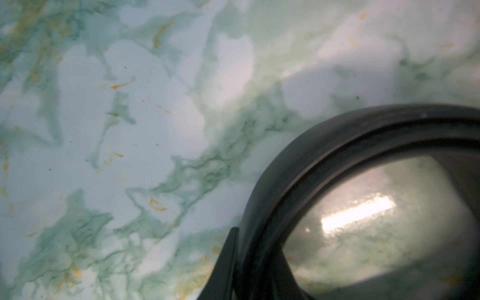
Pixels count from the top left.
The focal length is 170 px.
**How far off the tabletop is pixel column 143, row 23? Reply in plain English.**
It's 0.0 in up.

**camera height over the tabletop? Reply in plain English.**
The camera is at 3.5 in.

